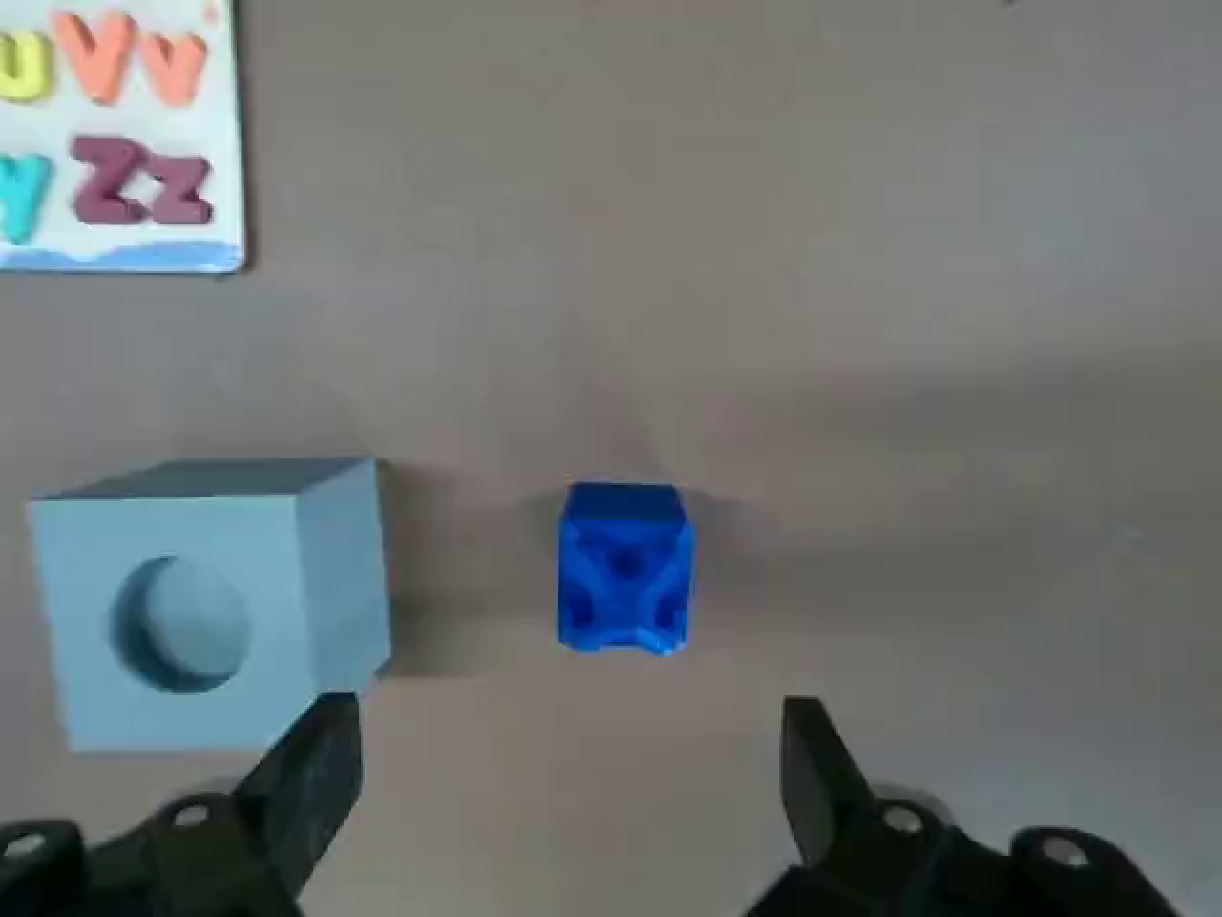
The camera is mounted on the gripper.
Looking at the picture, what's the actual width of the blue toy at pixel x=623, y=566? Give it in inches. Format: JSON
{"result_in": 1.8}
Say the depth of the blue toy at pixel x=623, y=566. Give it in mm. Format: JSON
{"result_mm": 245}
